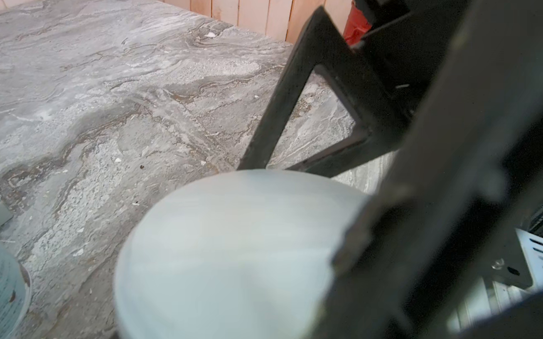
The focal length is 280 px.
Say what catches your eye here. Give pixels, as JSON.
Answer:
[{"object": "pale-lidded can", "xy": [237, 278]}]

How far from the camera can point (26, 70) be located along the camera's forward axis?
36.0 cm

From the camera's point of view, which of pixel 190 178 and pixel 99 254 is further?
pixel 190 178

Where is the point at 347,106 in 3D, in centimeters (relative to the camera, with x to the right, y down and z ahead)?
(3.3, -2.6, 12.2)

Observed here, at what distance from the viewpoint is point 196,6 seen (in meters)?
0.63

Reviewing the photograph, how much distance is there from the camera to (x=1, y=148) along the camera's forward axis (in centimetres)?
27.7

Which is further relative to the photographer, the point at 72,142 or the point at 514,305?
the point at 72,142

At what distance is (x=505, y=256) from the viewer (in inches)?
11.03

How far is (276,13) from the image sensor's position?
0.59 m

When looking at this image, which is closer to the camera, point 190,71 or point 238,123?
point 238,123

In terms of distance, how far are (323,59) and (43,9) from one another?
602 mm

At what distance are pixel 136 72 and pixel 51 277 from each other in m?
0.28

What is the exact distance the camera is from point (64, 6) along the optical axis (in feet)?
1.61

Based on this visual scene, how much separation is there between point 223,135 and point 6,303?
0.22 meters

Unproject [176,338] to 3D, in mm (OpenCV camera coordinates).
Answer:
(-16, 26, 49)

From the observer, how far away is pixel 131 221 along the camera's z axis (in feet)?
0.82

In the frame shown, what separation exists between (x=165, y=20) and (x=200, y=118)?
283 millimetres

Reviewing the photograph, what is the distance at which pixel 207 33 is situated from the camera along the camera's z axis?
505mm
